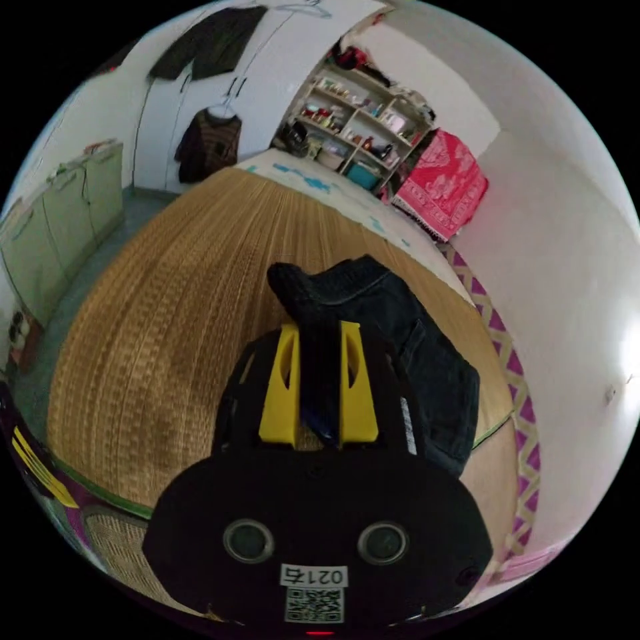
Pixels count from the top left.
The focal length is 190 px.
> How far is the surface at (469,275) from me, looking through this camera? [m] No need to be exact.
1.7 meters
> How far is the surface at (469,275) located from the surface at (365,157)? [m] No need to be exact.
1.8 meters
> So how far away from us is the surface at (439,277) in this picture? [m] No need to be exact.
1.2 meters
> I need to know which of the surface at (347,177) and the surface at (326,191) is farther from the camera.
The surface at (347,177)
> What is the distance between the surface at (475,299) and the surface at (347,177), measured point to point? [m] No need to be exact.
1.9 meters
